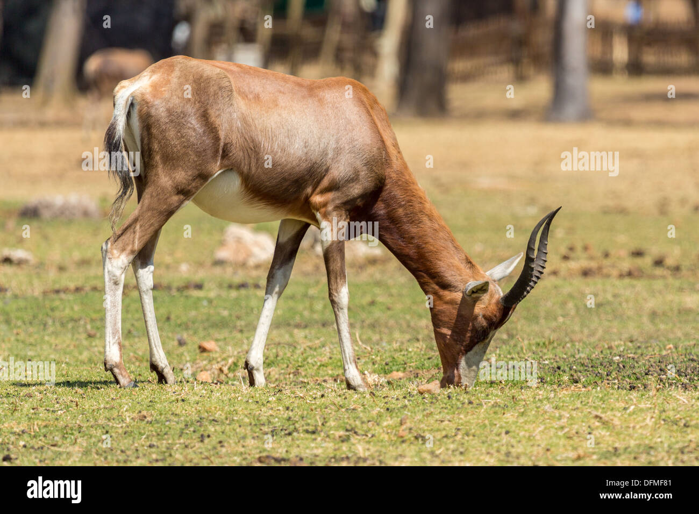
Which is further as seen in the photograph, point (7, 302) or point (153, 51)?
point (153, 51)

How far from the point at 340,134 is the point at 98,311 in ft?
14.4

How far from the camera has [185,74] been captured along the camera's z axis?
6508 mm

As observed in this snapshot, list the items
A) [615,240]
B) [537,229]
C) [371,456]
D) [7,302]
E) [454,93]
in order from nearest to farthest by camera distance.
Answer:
[371,456]
[537,229]
[7,302]
[615,240]
[454,93]

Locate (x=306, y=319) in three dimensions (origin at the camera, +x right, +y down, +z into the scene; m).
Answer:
(-0.43, 0.63, 9.90)

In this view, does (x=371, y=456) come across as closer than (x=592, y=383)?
Yes

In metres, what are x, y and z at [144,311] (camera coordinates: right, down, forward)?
(-1.40, 0.37, 6.67)

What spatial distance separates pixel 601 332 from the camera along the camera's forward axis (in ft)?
29.9

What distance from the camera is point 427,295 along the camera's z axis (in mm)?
6828

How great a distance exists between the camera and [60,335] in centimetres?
901

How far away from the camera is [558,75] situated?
24.3 meters

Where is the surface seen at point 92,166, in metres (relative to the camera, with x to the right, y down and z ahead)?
(-4.84, -1.70, 18.41)

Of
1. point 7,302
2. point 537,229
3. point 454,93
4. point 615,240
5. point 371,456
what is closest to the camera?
point 371,456

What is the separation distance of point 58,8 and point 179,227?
1636 cm

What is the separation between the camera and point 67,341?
8711mm

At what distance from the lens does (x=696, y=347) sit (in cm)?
803

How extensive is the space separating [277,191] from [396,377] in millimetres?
1792

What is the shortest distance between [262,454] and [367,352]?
3.04 meters

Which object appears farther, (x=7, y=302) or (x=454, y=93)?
(x=454, y=93)

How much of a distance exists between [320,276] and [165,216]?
5.80 meters

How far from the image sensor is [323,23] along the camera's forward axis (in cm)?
3325

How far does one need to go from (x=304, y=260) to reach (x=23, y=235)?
4221 millimetres

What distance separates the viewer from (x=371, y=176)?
6.76m
